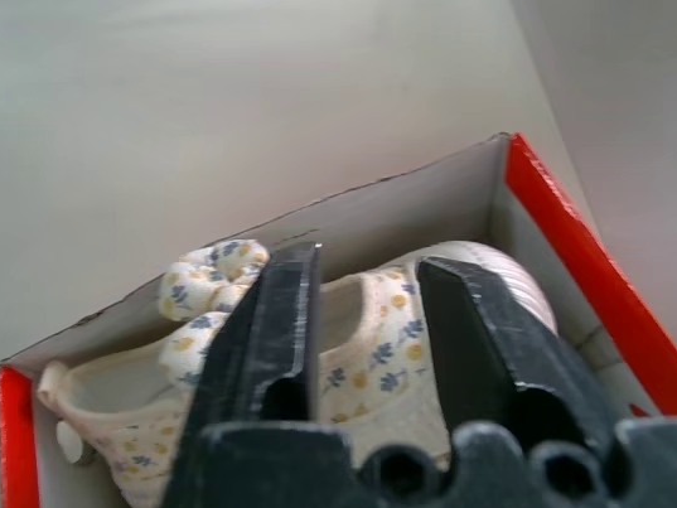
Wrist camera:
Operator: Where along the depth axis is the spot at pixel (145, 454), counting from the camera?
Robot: About 16.3 centimetres
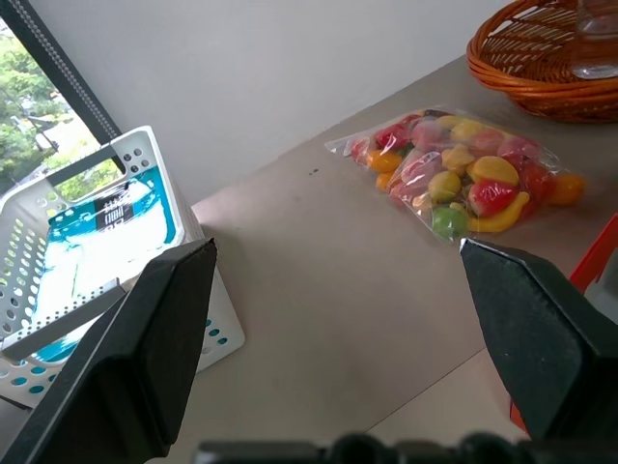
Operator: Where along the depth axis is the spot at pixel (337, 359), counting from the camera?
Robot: About 28.9 centimetres
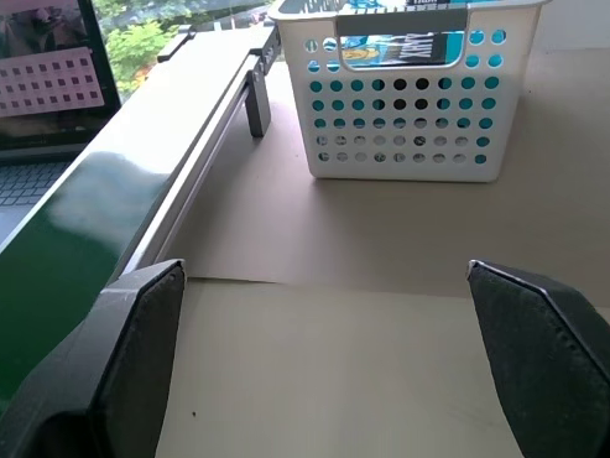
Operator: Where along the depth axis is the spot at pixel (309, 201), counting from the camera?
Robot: About 38.3 centimetres
